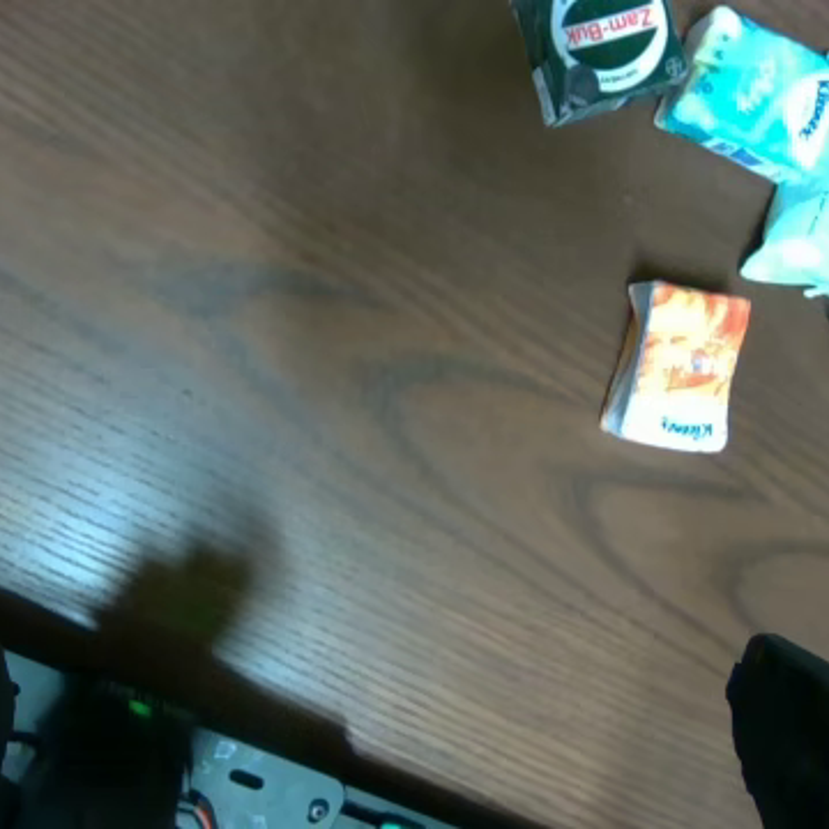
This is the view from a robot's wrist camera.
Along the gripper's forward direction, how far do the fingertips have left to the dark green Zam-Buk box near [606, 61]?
29.4 centimetres
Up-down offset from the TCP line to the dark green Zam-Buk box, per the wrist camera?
Up by 6.9 centimetres
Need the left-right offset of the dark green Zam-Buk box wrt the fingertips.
Right by 10.7 centimetres
